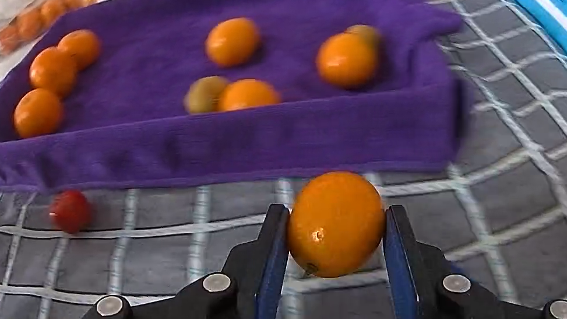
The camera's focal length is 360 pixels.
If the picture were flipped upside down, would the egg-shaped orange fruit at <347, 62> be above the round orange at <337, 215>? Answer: no
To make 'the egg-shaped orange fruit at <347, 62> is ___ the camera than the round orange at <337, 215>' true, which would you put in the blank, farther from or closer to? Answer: farther from
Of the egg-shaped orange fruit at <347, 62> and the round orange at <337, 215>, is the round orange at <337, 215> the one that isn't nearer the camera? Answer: no
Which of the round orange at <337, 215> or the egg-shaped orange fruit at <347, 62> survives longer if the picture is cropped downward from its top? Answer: the round orange
